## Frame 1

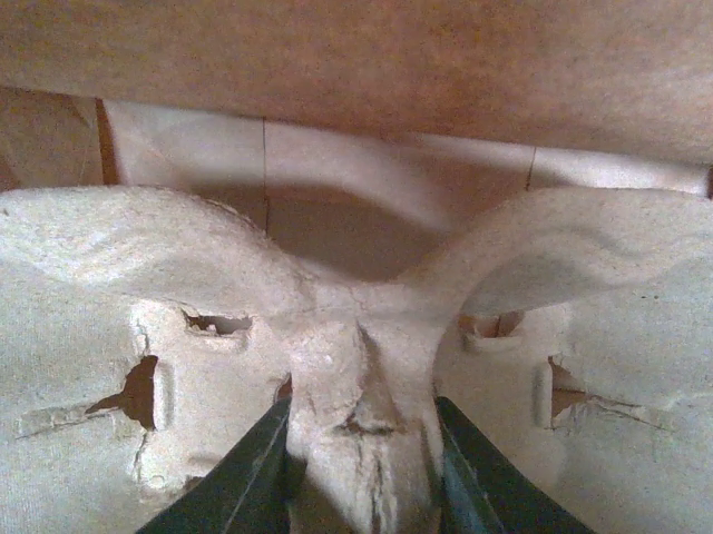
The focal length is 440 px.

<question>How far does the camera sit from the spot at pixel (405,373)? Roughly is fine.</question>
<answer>about 3 inches</answer>
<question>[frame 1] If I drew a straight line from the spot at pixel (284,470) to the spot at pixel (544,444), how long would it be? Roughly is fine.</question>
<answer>about 3 inches</answer>
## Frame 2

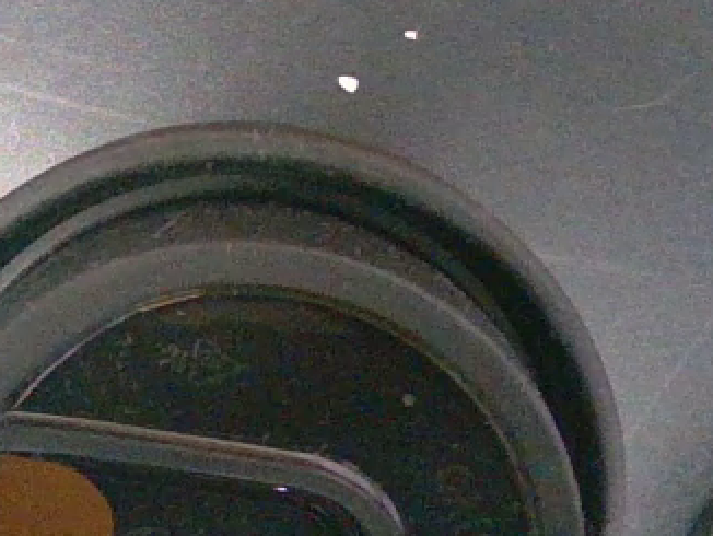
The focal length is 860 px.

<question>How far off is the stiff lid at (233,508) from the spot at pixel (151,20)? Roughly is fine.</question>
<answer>about 5 inches</answer>
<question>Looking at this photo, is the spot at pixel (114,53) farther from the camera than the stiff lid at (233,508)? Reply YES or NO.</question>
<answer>YES</answer>
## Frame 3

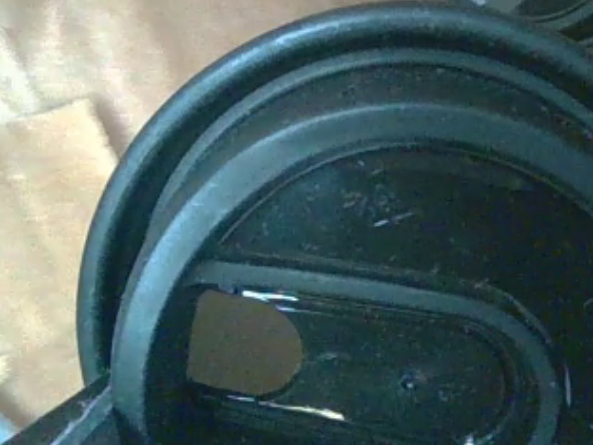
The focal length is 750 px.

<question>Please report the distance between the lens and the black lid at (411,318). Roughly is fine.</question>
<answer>about 4 inches</answer>
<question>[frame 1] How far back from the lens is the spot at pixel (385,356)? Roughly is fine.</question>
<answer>about 3 inches</answer>
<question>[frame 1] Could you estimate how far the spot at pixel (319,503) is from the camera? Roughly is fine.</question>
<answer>about 3 inches</answer>
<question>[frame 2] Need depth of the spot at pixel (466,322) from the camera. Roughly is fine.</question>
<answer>about 3 inches</answer>
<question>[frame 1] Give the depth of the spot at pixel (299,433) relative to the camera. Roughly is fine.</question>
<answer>about 3 inches</answer>
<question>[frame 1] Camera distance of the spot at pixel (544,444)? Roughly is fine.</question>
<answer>about 5 inches</answer>
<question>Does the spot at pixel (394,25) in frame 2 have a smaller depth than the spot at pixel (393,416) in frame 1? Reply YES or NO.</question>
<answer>NO</answer>
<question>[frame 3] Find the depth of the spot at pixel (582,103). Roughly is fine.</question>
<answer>about 4 inches</answer>
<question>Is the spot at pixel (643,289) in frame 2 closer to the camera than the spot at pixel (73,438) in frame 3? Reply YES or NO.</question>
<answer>NO</answer>
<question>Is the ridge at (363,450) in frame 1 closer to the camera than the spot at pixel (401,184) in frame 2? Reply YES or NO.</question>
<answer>YES</answer>
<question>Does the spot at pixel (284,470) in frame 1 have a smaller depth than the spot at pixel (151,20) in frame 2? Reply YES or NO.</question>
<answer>YES</answer>
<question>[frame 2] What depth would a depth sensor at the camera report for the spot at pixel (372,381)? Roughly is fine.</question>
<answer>about 3 inches</answer>
